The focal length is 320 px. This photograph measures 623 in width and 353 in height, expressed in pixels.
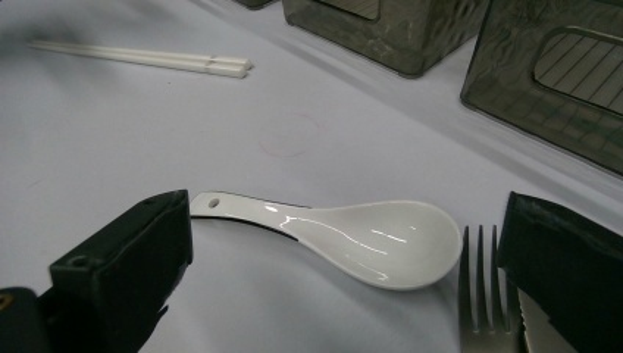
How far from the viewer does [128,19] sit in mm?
339

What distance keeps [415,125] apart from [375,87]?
0.148ft

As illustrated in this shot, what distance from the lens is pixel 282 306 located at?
13.9cm

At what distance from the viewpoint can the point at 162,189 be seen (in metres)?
0.188

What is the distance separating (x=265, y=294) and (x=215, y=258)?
33 millimetres

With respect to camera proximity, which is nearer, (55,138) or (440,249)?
(440,249)

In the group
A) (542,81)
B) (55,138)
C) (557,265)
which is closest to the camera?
(557,265)

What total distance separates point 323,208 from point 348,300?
1.92 inches

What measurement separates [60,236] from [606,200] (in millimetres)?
282

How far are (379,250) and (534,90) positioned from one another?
0.393 ft

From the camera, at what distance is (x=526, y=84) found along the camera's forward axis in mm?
168

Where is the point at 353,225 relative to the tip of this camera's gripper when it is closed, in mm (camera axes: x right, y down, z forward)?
(11, 14, 37)

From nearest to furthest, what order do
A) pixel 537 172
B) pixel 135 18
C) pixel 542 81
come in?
pixel 537 172 → pixel 542 81 → pixel 135 18

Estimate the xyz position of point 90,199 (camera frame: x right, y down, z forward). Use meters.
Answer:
(-0.132, 0.013, 0.190)

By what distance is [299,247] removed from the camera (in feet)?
0.511

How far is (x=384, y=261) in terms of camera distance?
13.6 centimetres

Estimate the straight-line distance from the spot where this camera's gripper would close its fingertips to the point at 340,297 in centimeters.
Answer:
5.2

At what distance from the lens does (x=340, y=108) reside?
21.4 centimetres

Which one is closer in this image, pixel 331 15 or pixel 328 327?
pixel 328 327

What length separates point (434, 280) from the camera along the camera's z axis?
0.119m

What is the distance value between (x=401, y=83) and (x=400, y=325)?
0.523 ft

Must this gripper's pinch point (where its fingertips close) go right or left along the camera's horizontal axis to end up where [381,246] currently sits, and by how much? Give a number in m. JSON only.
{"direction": "right", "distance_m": 0.022}

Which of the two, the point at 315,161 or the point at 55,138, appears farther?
the point at 55,138

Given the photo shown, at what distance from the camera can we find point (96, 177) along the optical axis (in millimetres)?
201

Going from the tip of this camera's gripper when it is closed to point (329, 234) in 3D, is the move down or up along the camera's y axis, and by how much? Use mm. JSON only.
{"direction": "down", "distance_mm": 18}

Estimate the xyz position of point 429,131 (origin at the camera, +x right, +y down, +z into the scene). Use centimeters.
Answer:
(7.2, -2.8, 19.2)

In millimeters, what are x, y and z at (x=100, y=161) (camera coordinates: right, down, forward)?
(-139, -11, 209)
